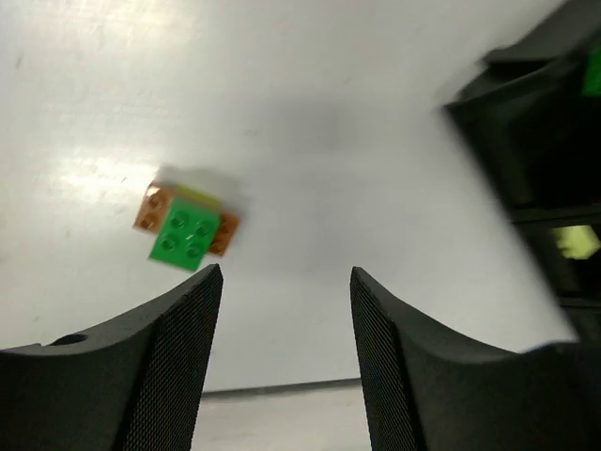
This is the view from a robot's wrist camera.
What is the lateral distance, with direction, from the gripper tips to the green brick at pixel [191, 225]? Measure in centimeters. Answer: 6.2 cm to the left
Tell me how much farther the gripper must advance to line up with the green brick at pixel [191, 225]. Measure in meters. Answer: around 0.065 m
